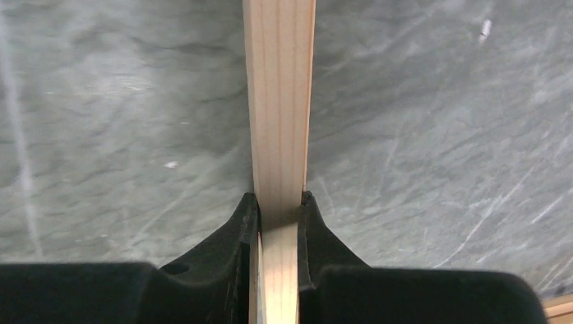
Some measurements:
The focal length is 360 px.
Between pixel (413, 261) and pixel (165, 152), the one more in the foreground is pixel (165, 152).
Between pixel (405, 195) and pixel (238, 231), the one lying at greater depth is pixel (405, 195).
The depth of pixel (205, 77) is 12.0 cm.
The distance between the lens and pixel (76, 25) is 10.2 cm.
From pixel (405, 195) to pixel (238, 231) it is 11.0 cm.
